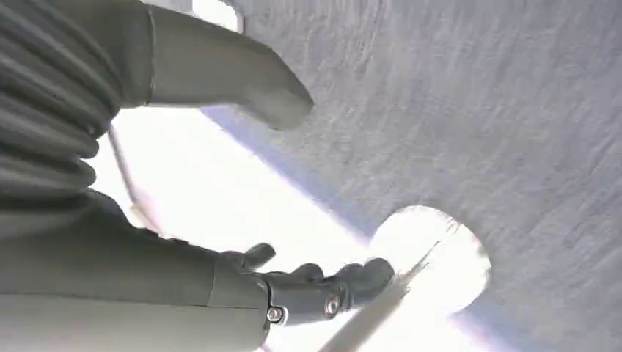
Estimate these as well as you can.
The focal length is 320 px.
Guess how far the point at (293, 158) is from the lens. about 1.177 metres
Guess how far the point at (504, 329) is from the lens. about 0.817 metres
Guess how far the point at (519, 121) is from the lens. about 0.651 metres
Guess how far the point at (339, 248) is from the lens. about 1.149 metres
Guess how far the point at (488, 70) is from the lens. about 0.660 metres
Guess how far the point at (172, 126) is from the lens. about 1.792 metres
